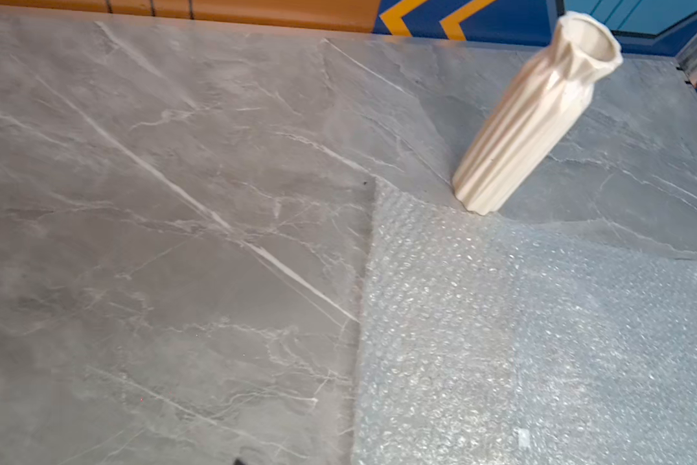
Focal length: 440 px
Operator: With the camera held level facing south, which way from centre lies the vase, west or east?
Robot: west
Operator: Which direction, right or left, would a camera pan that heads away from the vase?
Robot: left
